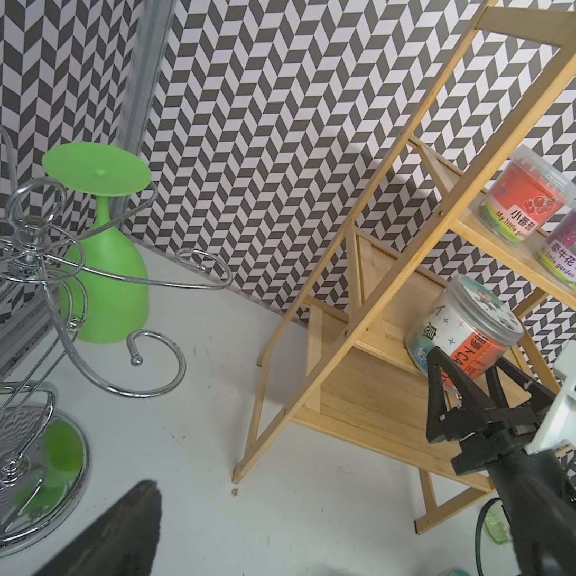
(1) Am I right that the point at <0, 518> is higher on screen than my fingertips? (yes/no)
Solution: no
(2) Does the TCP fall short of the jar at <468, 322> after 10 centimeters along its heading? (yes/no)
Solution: yes
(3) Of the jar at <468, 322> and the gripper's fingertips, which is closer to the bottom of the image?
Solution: the gripper's fingertips
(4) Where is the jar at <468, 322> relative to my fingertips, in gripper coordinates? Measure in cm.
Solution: right: 14.7 centimeters / down: 10.0 centimeters / forward: 23.6 centimeters
